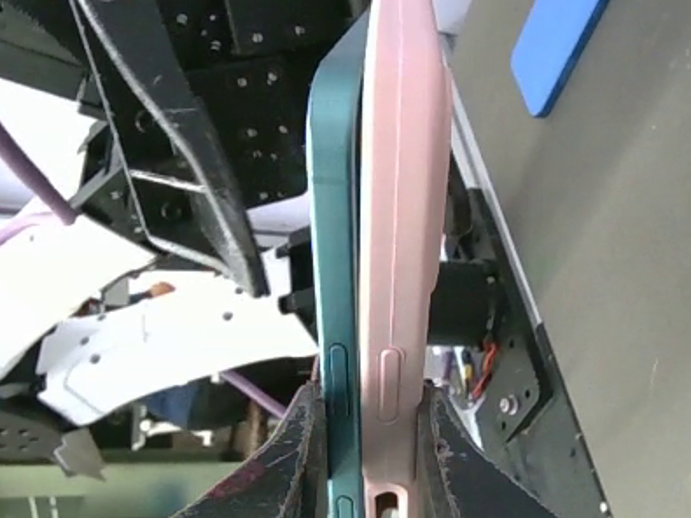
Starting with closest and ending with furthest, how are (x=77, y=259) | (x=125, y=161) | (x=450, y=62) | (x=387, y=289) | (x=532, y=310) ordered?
(x=387, y=289) < (x=125, y=161) < (x=77, y=259) < (x=532, y=310) < (x=450, y=62)

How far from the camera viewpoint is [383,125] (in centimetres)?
10.2

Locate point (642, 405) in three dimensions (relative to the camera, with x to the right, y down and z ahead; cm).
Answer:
(15.2, 7.5, 33.5)

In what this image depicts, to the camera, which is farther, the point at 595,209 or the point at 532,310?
the point at 532,310

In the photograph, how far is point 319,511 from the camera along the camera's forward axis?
0.08 metres

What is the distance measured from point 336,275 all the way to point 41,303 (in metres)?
0.34

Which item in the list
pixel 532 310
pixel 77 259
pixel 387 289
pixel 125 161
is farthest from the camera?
pixel 532 310

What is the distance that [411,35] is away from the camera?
10.5 centimetres

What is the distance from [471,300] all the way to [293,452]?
15.23 inches

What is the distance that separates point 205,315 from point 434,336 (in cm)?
15.7

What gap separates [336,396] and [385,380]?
0.037ft

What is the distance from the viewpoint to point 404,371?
0.12m

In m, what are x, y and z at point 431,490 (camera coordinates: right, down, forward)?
(0.011, 0.031, 0.089)

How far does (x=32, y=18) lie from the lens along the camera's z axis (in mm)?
277

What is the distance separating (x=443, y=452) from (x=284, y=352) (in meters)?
0.37

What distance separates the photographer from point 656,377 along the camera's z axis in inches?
12.87

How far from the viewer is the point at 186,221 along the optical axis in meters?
0.23

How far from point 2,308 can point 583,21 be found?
38.2 centimetres

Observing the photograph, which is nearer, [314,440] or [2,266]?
[314,440]

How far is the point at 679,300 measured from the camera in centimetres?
31.6

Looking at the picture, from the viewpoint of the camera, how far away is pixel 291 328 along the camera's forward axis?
0.45 metres

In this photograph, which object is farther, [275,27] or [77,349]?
[77,349]

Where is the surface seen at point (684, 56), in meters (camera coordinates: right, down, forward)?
(0.165, -0.098, 0.328)
